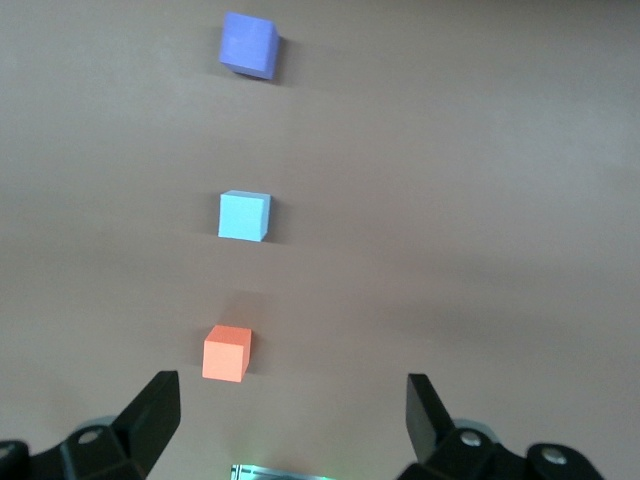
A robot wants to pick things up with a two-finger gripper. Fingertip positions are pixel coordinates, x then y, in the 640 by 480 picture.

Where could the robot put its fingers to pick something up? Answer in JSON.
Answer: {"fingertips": [[204, 335], [251, 365]]}

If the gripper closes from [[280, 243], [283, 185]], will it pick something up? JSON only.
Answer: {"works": false, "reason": "misses"}

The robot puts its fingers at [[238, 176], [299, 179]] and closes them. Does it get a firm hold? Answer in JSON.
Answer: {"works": false, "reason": "misses"}

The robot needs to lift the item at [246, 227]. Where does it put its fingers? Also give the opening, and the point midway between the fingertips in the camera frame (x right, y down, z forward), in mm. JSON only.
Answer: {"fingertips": [[218, 212], [273, 217]], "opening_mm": 80, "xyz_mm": [-111, -38, 562]}

